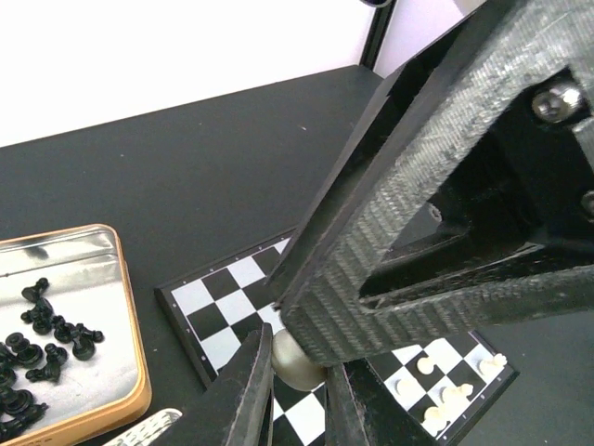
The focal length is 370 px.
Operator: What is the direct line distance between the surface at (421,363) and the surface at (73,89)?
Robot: about 0.579 metres
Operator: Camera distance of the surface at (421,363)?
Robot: about 0.366 metres
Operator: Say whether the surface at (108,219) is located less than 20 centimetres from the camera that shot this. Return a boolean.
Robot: false
